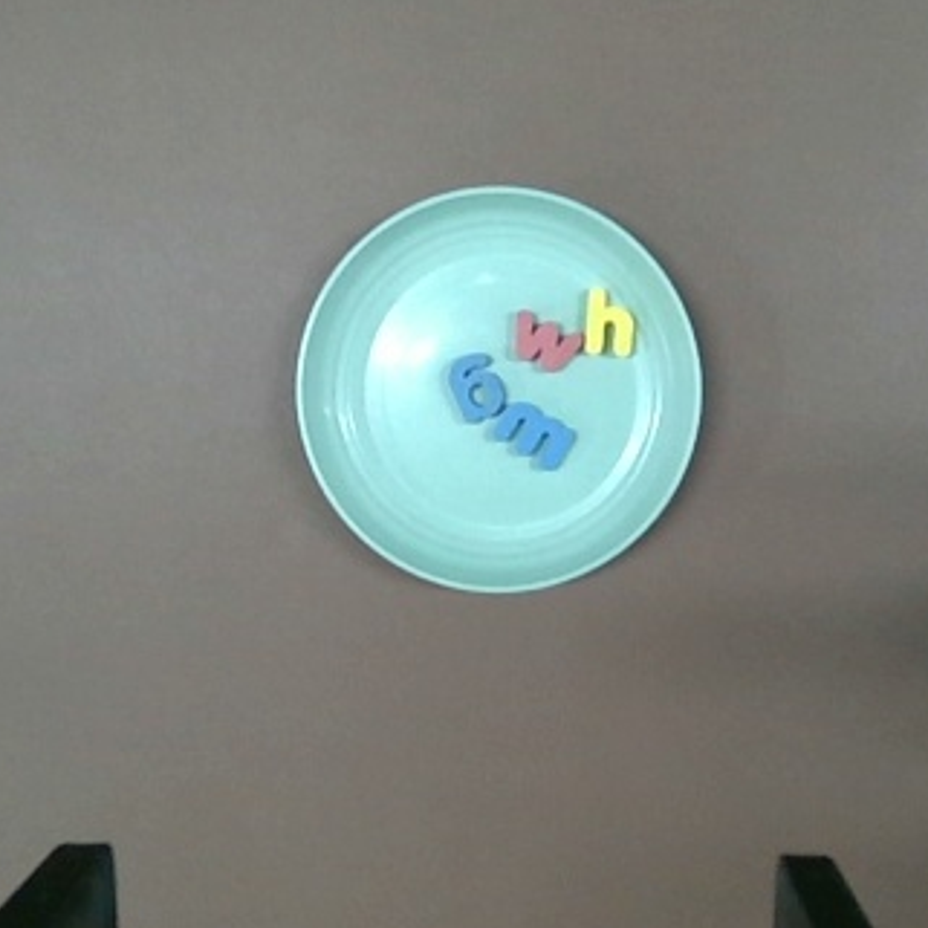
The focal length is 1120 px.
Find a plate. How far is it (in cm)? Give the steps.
Position in the image: (498, 458)
Endpoints: (296, 390), (701, 390)
Span in the image = 701 - 296 = 405 px
Actual span ≈ 20.1 cm
Depth = focal length × actual span / span in the image = 1120 × 20.1 / 405 = 55.6 cm
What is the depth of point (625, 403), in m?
0.574
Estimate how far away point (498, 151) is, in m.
0.568
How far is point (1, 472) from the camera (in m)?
0.586
